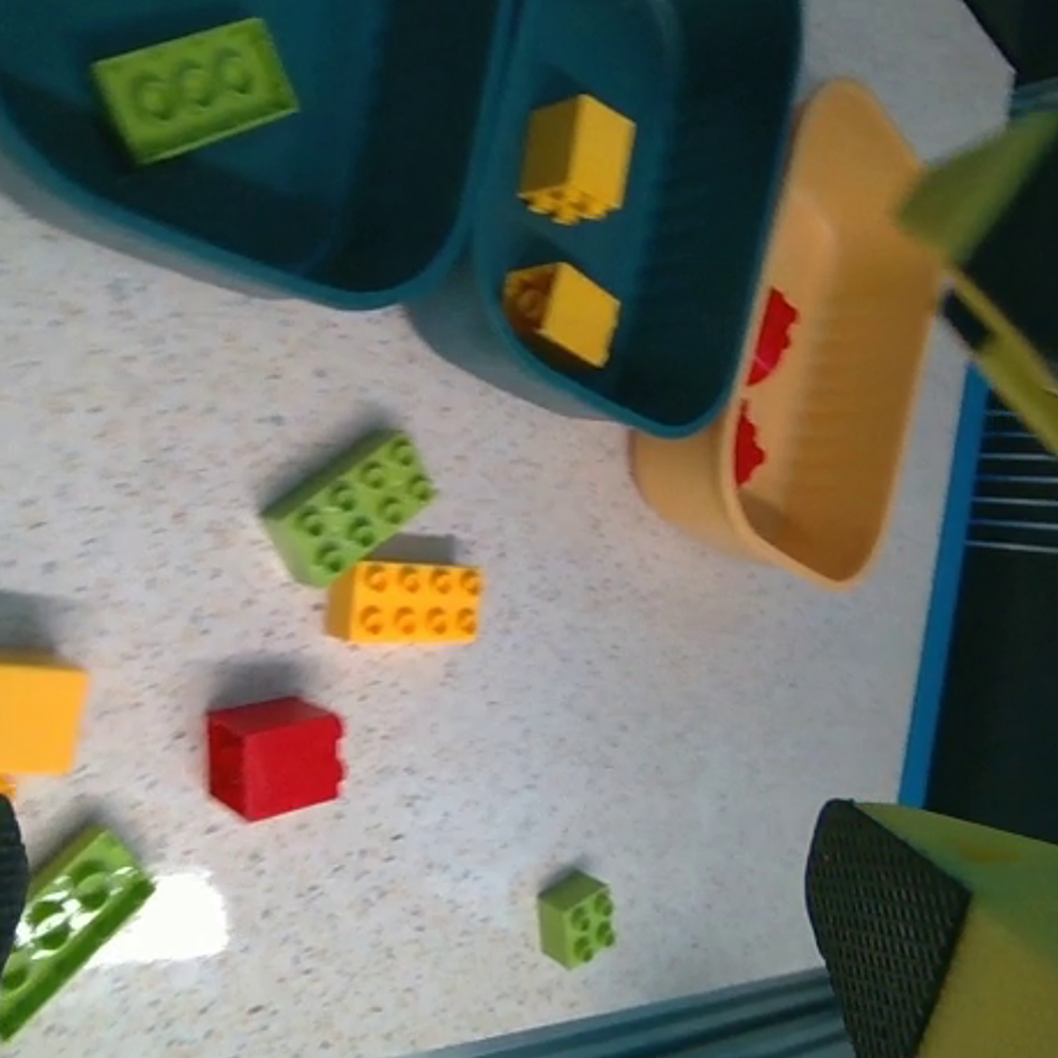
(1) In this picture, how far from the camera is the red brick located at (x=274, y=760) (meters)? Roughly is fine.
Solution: About 0.31 meters.
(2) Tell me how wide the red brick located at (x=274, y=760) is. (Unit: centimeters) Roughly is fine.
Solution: roughly 5 centimeters
